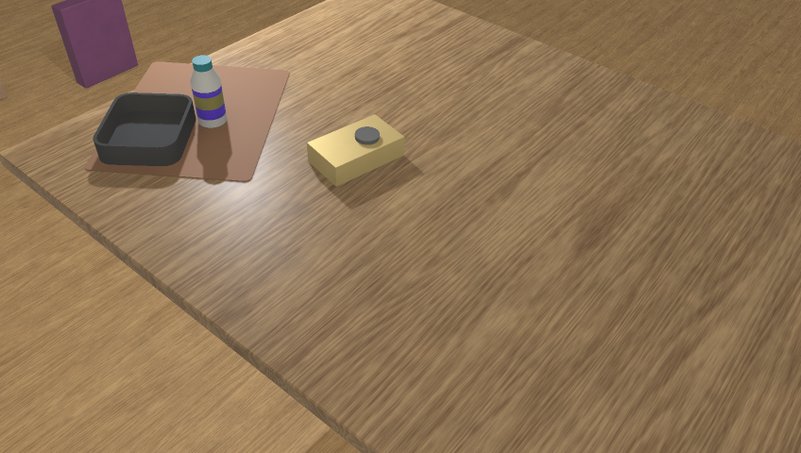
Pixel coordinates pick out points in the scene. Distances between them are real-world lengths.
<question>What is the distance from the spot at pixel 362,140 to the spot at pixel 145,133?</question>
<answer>~36 cm</answer>
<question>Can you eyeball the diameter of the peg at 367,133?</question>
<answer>~4 cm</answer>
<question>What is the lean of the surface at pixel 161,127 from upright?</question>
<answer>~90 degrees</answer>
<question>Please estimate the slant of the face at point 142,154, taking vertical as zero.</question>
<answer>~0 degrees</answer>
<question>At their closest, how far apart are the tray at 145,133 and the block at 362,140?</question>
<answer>~20 cm</answer>
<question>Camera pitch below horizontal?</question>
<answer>~43 degrees</answer>
